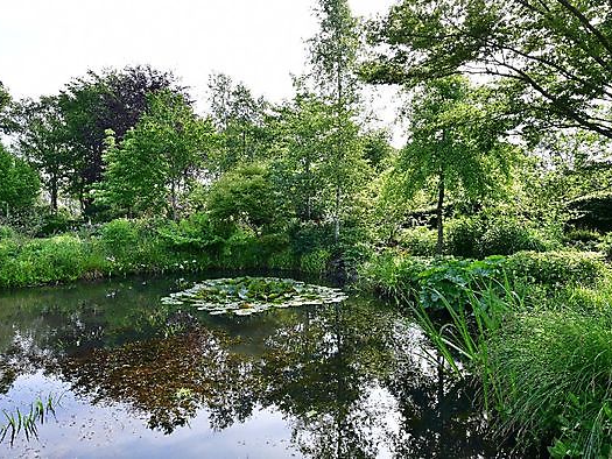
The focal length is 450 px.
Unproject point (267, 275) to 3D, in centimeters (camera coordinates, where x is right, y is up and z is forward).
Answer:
(-99, -119, 1165)

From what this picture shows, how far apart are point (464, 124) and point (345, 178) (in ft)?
19.9

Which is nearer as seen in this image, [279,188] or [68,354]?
[68,354]

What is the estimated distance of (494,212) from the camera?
9968 mm

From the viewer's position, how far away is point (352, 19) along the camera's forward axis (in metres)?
13.9

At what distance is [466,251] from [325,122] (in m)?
4.81

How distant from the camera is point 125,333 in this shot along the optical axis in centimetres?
660

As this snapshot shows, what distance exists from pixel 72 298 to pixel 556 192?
893 centimetres

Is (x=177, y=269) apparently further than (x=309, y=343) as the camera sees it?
Yes

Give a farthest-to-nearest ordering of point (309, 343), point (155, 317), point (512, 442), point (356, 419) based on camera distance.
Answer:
point (155, 317), point (309, 343), point (356, 419), point (512, 442)

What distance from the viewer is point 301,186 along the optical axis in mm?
12324

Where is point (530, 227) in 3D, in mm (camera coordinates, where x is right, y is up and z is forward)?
(4972, 39, 9862)

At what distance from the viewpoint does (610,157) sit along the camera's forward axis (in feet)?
21.1

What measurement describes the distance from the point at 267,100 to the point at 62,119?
1129 centimetres

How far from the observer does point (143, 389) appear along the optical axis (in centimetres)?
451

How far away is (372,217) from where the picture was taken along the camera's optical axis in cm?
1210

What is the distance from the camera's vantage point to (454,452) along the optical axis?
3.20 m

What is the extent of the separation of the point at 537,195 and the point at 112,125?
58.6ft

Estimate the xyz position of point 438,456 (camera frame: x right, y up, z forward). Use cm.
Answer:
(95, -161, 319)

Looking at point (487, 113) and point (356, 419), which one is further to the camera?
point (487, 113)

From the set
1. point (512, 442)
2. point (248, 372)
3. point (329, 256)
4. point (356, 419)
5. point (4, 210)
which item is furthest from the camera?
point (4, 210)

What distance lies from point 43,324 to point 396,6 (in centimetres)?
694

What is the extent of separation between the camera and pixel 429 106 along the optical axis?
8897 mm
